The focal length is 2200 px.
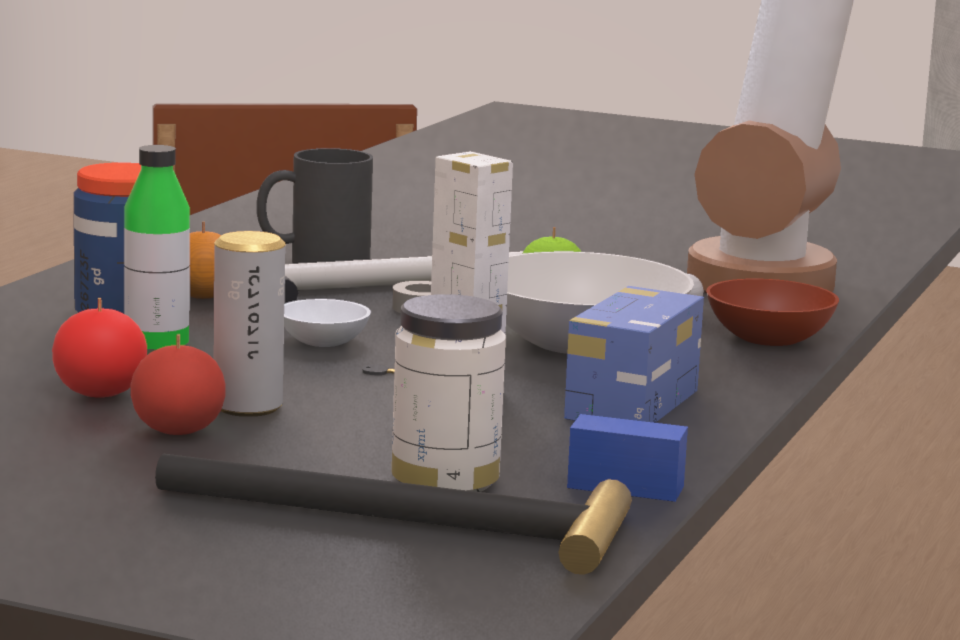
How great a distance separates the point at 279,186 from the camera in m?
2.487

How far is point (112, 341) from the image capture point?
65.66 inches

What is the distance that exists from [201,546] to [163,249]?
0.463 meters

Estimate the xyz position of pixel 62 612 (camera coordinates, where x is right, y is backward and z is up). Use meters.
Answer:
(-0.246, -1.295, -0.172)

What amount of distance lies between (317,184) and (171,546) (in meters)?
0.744

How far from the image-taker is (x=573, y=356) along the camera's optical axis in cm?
167.8

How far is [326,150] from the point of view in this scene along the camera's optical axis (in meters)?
2.156

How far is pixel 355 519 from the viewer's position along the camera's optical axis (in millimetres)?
1463

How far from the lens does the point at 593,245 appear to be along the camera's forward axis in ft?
7.430

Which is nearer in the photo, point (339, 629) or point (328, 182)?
point (339, 629)

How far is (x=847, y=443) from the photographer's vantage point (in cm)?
467.1

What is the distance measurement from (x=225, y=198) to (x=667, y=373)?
1.892 m

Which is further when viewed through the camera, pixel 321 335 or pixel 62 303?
pixel 62 303

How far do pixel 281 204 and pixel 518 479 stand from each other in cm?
90.8

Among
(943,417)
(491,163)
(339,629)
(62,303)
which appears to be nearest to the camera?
(339,629)

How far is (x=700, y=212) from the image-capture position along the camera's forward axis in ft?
8.008

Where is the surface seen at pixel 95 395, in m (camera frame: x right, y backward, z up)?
(-0.295, -1.685, -0.058)
